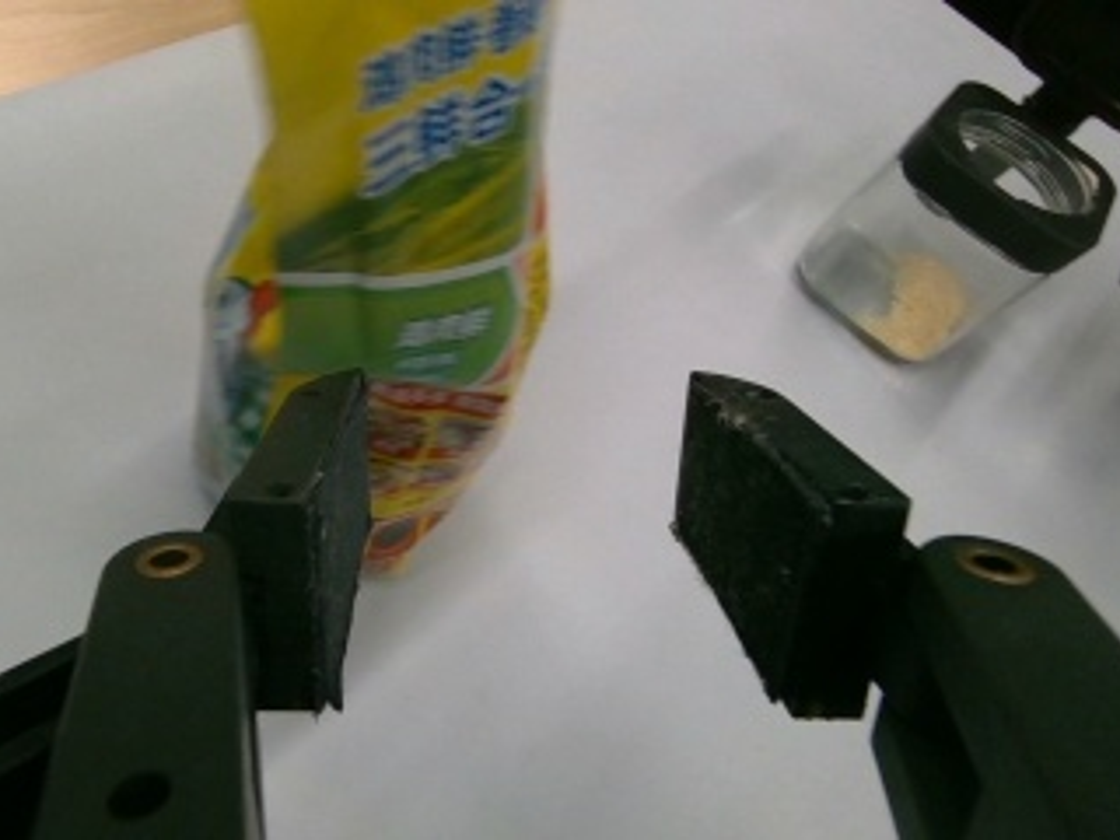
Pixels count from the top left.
Which way, left or right in the camera view, would the jar need to slide to close the horizontal gap with the pouch?
Options: left | right
left
Which way, left or right in the camera view, would the jar need to slide to close the horizontal gap with the pouch?
Options: right | left
left
